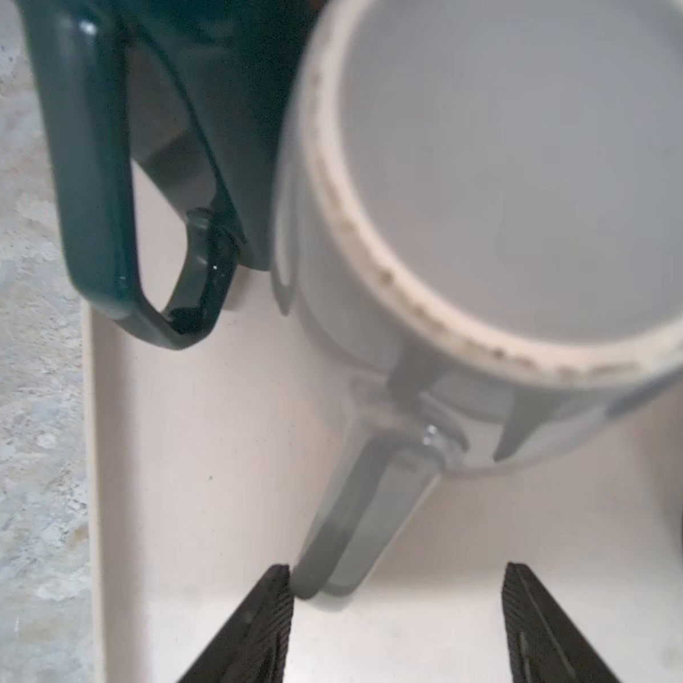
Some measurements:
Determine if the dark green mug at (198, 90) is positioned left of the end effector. Yes.
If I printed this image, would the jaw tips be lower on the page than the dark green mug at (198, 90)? Yes.
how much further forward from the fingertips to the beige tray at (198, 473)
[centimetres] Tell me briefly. Around 4.1 cm forward.
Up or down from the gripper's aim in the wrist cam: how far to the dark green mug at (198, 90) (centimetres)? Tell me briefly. 9.8 cm up relative to the gripper axis.
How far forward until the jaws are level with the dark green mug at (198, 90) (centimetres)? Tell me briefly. 2.3 cm ahead.
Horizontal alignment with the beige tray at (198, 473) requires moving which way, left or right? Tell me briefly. Left for the beige tray at (198, 473).
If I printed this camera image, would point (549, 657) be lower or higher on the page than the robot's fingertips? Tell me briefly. In the camera image, point (549, 657) appears lower than the robot's fingertips.
